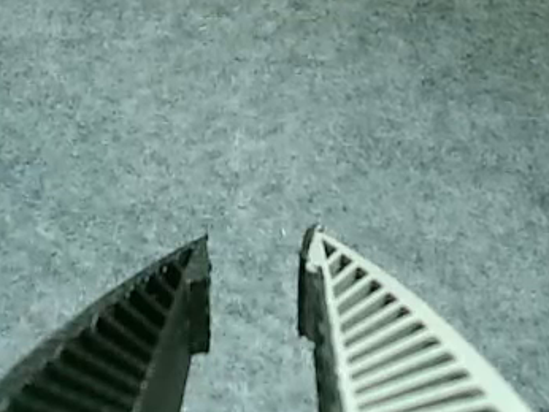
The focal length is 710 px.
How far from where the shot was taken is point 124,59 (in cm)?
22.1

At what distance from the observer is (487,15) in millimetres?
249

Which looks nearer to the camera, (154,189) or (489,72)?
(154,189)

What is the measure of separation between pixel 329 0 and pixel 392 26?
0.023m

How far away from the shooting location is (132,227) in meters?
0.206

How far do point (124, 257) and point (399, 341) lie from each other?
0.389 ft

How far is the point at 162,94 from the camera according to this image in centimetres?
22.0

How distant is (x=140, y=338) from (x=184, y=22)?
144mm

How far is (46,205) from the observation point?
8.02 inches

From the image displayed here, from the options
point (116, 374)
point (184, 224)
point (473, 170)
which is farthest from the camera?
point (473, 170)

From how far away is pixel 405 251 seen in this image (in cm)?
21.8

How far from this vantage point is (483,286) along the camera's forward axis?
220 mm

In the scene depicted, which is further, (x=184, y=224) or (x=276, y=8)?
(x=276, y=8)

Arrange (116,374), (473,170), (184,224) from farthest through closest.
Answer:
(473,170) → (184,224) → (116,374)

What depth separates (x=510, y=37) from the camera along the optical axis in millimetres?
248

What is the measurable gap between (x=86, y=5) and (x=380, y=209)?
0.113m

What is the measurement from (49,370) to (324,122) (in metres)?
0.147

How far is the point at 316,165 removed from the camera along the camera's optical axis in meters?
0.221

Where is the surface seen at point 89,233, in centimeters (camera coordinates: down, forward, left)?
(0.8, 20.3, 5.3)

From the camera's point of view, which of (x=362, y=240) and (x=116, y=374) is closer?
(x=116, y=374)

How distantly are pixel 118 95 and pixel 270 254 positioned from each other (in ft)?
0.221

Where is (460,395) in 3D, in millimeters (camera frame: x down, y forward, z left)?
(23, 90, -23)

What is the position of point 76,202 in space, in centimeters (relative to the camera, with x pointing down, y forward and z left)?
(-0.1, 20.6, 5.7)
